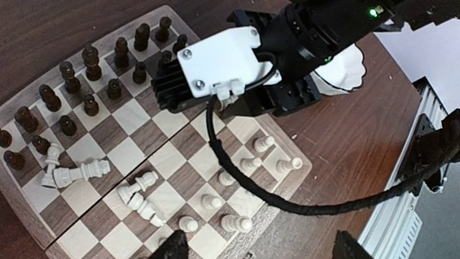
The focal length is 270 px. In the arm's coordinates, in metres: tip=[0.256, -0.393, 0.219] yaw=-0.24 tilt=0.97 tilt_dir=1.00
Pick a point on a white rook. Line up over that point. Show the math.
White rook: pixel (211, 201)
Going straight down, the gripper lands at: (176, 233)
Gap right in the picture ≈ 0.029 m
Gap up in the picture ≈ 0.036 m
Picture right, in the arm's axes = (cos(yaw), sin(yaw)) = (cos(-0.24), sin(-0.24)) = (0.971, -0.238)
Picture up, in the arm's axes = (-sin(yaw), cos(yaw)) = (0.238, 0.971)
Move = gap right × picture right + gap up × picture up = 0.029 × (0.971, -0.238) + 0.036 × (0.238, 0.971) = (0.037, 0.028) m
Goal = tip + move = (0.256, -0.393) + (0.037, 0.028) = (0.293, -0.365) m
Distance to move = √(0.037² + 0.028²) = 0.046 m
Lined up to begin with (within 0.02 m)? 0.046 ≥ 0.02, so no
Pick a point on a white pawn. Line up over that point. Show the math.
White pawn: pixel (232, 223)
Going straight down, the gripper lands at: (176, 233)
Gap right in the picture ≈ 0.053 m
Gap up in the picture ≈ 0.014 m
Picture right, in the arm's axes = (cos(yaw), sin(yaw)) = (cos(-0.24), sin(-0.24)) = (0.971, -0.238)
Picture up, in the arm's axes = (-sin(yaw), cos(yaw)) = (0.238, 0.971)
Move = gap right × picture right + gap up × picture up = 0.053 × (0.971, -0.238) + 0.014 × (0.238, 0.971) = (0.055, 0.001) m
Goal = tip + move = (0.256, -0.393) + (0.055, 0.001) = (0.311, -0.392) m
Distance to move = √(0.055² + 0.001²) = 0.055 m
Lined up to begin with (within 0.02 m)? 0.055 ≥ 0.02, so no
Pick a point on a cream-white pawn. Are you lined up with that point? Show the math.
Cream-white pawn: pixel (285, 166)
Going straight down, the gripper lands at: (176, 233)
Gap right in the picture ≈ 0.113 m
Gap up in the picture ≈ 0.081 m
Picture right, in the arm's axes = (cos(yaw), sin(yaw)) = (cos(-0.24), sin(-0.24)) = (0.971, -0.238)
Picture up, in the arm's axes = (-sin(yaw), cos(yaw)) = (0.238, 0.971)
Move = gap right × picture right + gap up × picture up = 0.113 × (0.971, -0.238) + 0.081 × (0.238, 0.971) = (0.129, 0.052) m
Goal = tip + move = (0.256, -0.393) + (0.129, 0.052) = (0.385, -0.341) m
Distance to move = √(0.129² + 0.052²) = 0.139 m
Lined up (within 0.02 m)? 0.139 ≥ 0.02, so no
